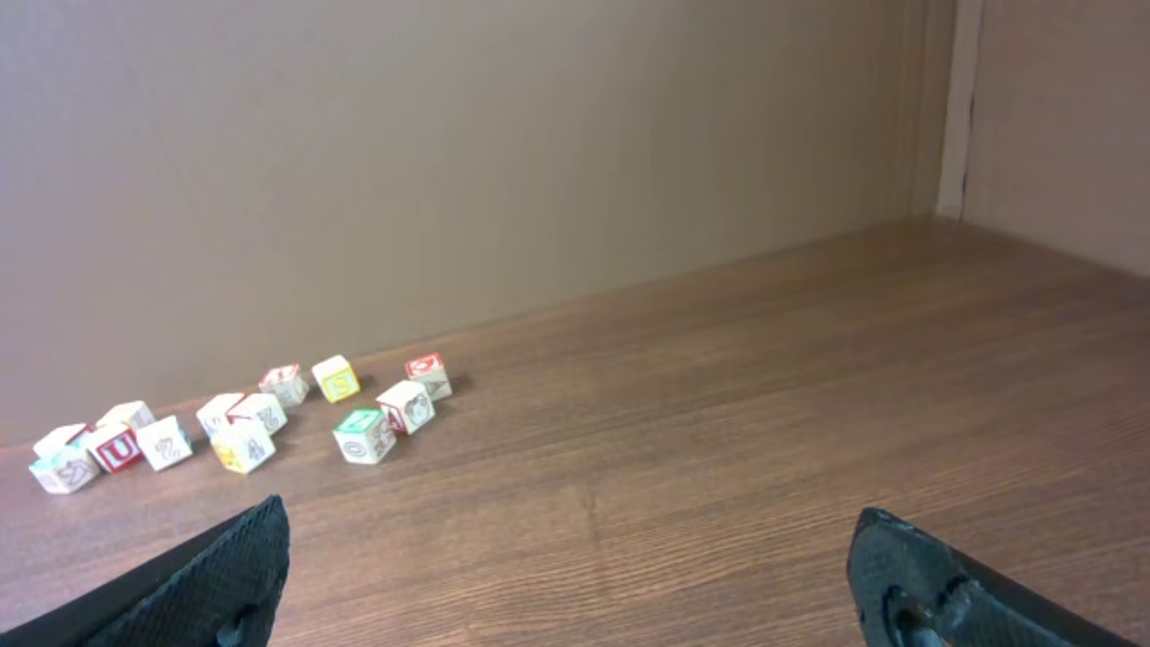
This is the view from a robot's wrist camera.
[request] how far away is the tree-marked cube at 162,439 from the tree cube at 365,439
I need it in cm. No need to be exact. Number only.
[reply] 20
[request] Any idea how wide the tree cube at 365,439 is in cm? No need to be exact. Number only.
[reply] 4
